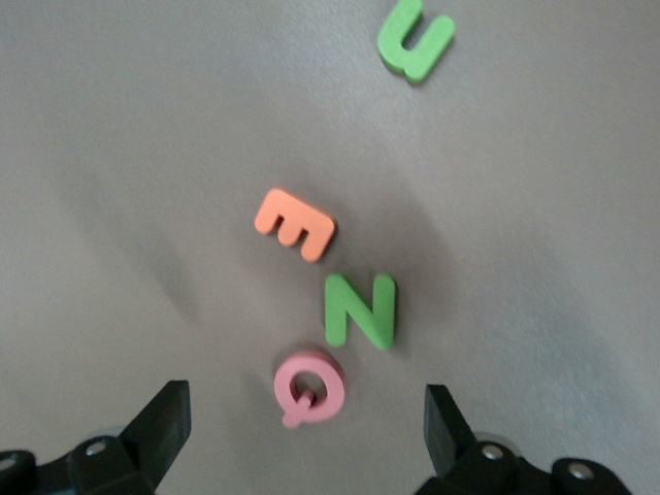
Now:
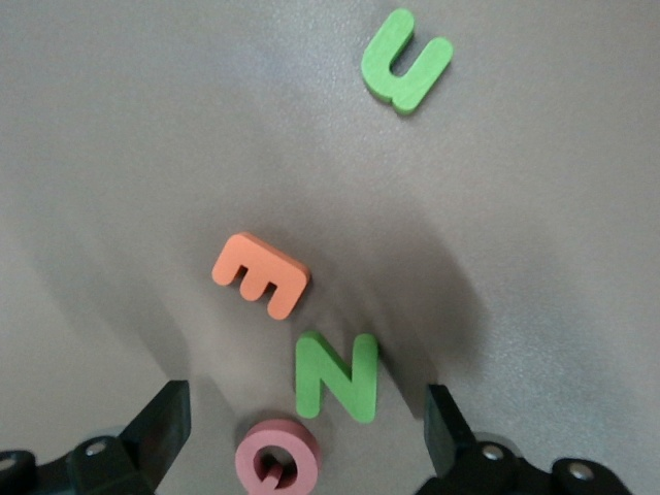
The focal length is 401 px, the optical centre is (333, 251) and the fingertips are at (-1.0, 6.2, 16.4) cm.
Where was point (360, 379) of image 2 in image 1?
[380, 312]
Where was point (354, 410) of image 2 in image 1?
[375, 339]
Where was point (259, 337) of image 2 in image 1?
[293, 278]
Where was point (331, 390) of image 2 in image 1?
[356, 321]
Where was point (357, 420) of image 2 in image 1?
[378, 346]
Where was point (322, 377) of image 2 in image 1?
[347, 311]
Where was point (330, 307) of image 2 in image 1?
[353, 250]
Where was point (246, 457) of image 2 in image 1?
[284, 380]
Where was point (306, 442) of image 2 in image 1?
[335, 368]
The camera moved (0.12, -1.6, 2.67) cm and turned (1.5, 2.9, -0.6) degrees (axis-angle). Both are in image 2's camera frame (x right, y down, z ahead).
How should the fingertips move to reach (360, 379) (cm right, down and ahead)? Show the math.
Match in image 1: (380, 312)
Lens distortion: small
With the camera's turn undone = (380, 312) rotated by (-1.5, -2.9, 0.6) degrees = (359, 323)
Shift in y = 323 − 379 = -56 px
Pixels from centre = 323 − 251 = 72 px
Depth = (focal length × move down − pixels from centre × move ahead) ÷ shift = (401 × (-1.6) − 72 × 2.67) ÷ (-56) = (-641.6 − 192.24) ÷ (-56) = -833.84 ÷ (-56) = 14.9 cm
Right of the camera = (x − centre x) × depth ÷ focal length = (360 − 333) × 14.9 ÷ 401 = 1.0 cm
Down from the camera = (y − centre y) × depth ÷ focal length = (379 − 251) × 14.9 ÷ 401 = 4.8 cm
Offset = (right, down, depth) − fingertips = (1.0, 4.8, 14.9) − (-1.0, 6.2, 16.4) = (2.0, -1.4, -1.5) cm
Would closing now pinch that exact spot? maybe
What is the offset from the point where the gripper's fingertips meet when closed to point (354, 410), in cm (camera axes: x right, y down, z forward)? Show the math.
Match in image 1: (375, 339)
Lens distortion: small
With the camera's turn undone = (375, 339) rotated by (-1.5, -2.9, 0.6) degrees = (354, 350)
Shift in y = 350 − 410 = -60 px
Pixels from centre = 350 − 251 = 99 px
Depth = (focal length × move down − pixels from centre × move ahead) ÷ shift = (401 × (-1.6) − 99 × 2.67) ÷ (-60) = (-641.6 − 264.33) ÷ (-60) = -905.93 ÷ (-60) = 15.1 cm
Right of the camera = (x − centre x) × depth ÷ focal length = (354 − 333) × 15.1 ÷ 401 = 0.8 cm
Down from the camera = (y − centre y) × depth ÷ focal length = (410 − 251) × 15.1 ÷ 401 = 6.0 cm
Offset = (right, down, depth) − fingertips = (0.8, 6.0, 15.1) − (-1.0, 6.2, 16.4) = (1.8, -0.2, -1.3) cm
Would closing now pinch that exact spot? yes
